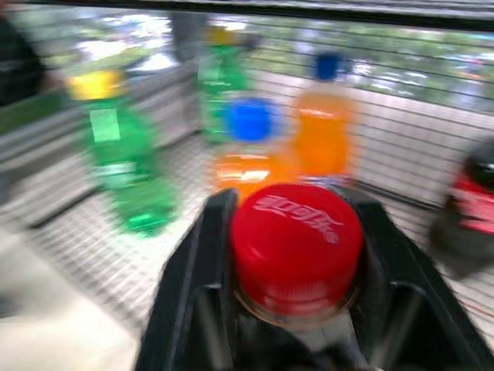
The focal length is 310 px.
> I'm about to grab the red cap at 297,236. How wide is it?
About 2.7 cm
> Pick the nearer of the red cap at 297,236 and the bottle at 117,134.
The red cap
